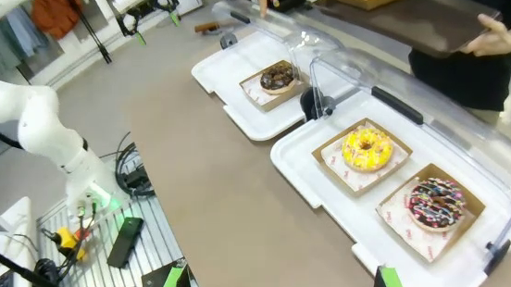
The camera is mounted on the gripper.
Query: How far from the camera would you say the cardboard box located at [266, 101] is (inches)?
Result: Roughly 31.4 in from the viewpoint.
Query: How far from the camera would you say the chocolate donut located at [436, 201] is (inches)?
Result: Roughly 19.1 in from the viewpoint.
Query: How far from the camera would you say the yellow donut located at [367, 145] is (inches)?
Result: Roughly 23.8 in from the viewpoint.
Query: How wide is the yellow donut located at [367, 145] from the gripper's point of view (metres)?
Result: Roughly 0.092 m.
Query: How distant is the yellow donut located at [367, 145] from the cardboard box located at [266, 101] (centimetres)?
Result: Best guess: 29.7 cm.
